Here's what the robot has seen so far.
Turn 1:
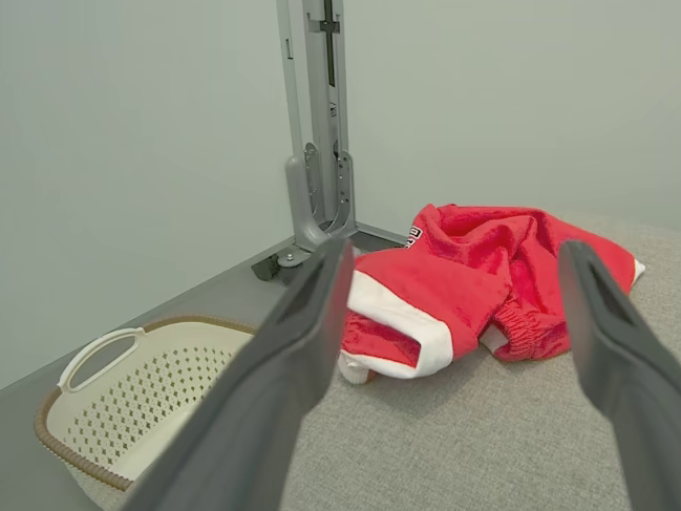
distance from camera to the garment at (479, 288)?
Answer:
330 millimeters
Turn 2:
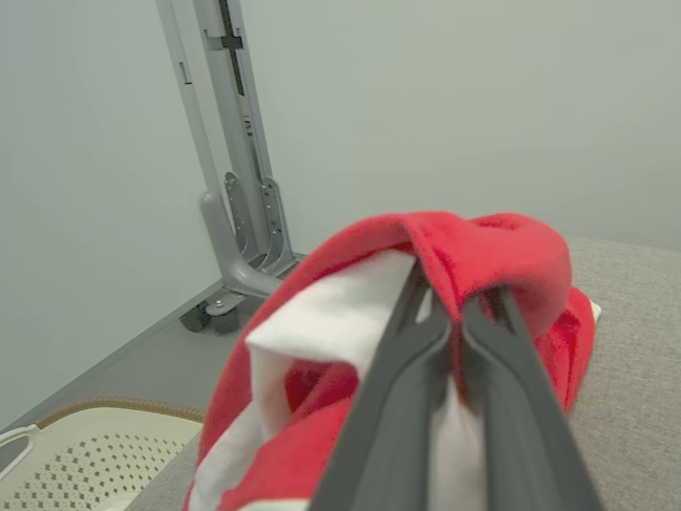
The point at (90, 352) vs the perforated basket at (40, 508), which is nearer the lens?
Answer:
the perforated basket at (40, 508)
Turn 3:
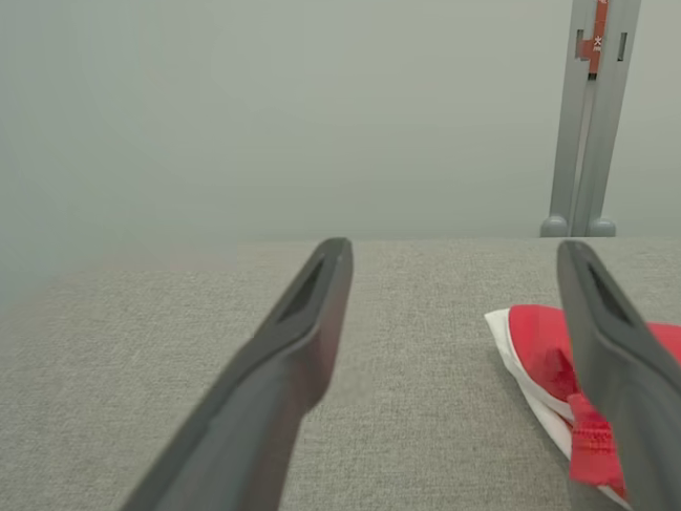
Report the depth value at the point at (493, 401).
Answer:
265 millimeters
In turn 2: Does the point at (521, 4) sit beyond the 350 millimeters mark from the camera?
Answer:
yes
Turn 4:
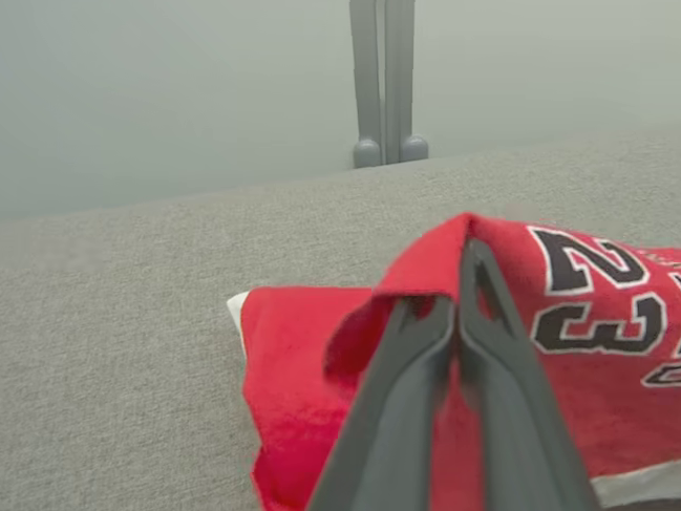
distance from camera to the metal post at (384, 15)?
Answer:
625 millimeters
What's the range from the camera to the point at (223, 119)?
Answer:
682 millimeters
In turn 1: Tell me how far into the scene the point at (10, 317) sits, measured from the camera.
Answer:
750 millimeters
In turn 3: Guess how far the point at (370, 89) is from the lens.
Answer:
661 millimeters
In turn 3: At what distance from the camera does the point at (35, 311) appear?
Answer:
417 millimeters
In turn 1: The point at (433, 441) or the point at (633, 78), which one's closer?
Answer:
the point at (433, 441)
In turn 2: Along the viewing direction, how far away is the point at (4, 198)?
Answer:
704 millimeters
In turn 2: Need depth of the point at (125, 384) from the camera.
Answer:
912 millimeters
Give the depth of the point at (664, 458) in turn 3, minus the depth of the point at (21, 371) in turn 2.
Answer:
-707 millimeters
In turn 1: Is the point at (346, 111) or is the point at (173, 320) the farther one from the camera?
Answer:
the point at (346, 111)
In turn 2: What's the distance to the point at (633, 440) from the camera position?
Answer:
247 millimeters
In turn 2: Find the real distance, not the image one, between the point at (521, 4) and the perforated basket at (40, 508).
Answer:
847 millimeters
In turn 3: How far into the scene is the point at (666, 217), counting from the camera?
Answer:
676 millimeters
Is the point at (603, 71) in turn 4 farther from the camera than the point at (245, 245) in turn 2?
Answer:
no
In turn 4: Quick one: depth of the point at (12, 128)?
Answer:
648 millimeters
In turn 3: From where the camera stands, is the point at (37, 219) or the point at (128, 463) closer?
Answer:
the point at (128, 463)
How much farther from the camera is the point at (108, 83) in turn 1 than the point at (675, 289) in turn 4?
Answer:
634 millimeters
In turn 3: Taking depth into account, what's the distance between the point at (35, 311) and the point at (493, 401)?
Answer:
337 millimeters
